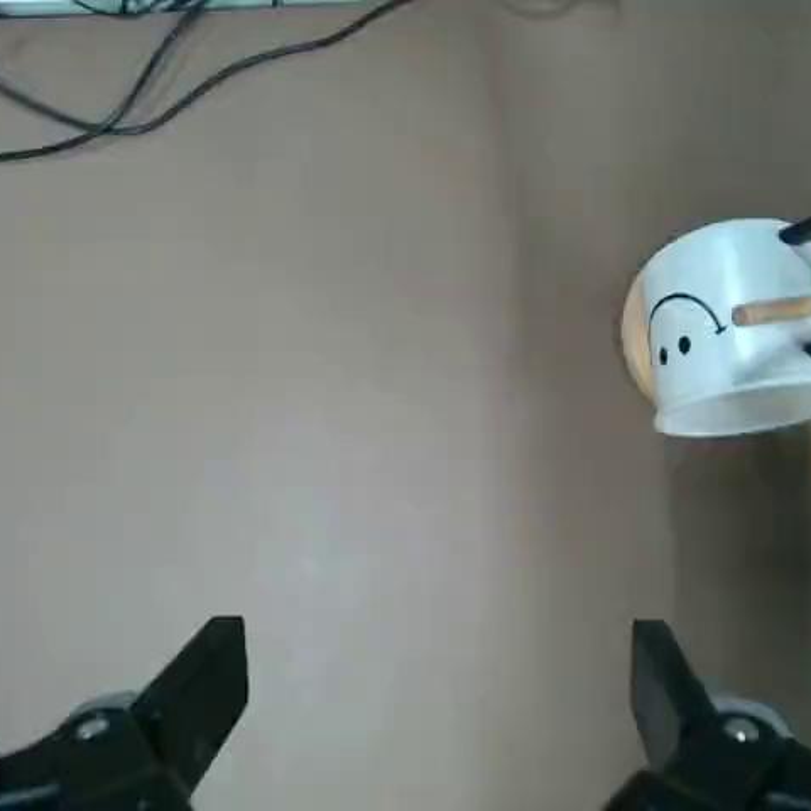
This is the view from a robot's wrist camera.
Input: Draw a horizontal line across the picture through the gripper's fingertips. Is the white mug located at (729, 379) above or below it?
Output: above
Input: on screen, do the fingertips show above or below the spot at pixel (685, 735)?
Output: above
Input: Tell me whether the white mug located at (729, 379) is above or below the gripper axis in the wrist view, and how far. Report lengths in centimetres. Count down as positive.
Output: -4.9
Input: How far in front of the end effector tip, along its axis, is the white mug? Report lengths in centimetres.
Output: 14.6
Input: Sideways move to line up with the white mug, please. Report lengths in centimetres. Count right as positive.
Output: 11.8
